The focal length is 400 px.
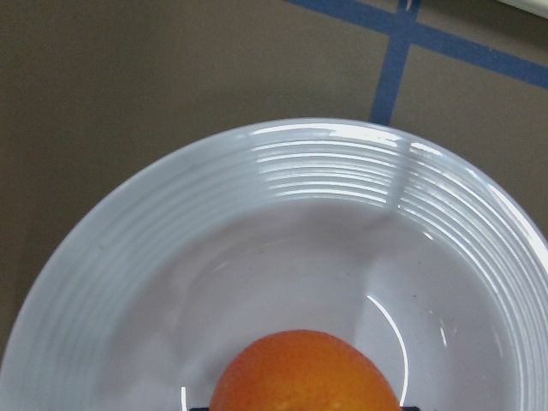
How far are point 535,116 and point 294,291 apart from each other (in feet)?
0.469

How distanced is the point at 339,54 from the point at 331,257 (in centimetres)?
8.9

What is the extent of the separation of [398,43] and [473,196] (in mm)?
79

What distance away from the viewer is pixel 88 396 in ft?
0.462

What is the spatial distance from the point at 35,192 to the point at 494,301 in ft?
0.613

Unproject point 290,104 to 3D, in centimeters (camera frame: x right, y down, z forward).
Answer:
(0.7, -4.5, 17.3)

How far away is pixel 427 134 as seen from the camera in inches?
7.20

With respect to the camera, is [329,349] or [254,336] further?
[254,336]

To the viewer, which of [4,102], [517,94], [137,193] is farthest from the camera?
[517,94]

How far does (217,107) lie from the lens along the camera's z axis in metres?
0.169

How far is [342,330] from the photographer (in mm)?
171

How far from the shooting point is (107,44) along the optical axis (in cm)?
16.2

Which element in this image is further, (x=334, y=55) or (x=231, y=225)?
(x=334, y=55)

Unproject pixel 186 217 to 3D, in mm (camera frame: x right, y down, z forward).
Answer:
(-31, 3, 139)

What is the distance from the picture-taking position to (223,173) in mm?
139

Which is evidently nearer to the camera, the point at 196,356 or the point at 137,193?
the point at 137,193

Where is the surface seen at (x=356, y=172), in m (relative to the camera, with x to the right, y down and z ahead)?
(0.031, -0.013, 0.148)

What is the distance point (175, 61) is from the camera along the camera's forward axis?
16.6cm

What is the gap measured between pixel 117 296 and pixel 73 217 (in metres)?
0.045

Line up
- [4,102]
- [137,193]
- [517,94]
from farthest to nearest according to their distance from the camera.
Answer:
[517,94] → [4,102] → [137,193]

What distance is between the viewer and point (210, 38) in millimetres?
167

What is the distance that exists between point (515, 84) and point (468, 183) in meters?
0.077

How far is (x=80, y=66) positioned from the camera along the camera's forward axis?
160 mm
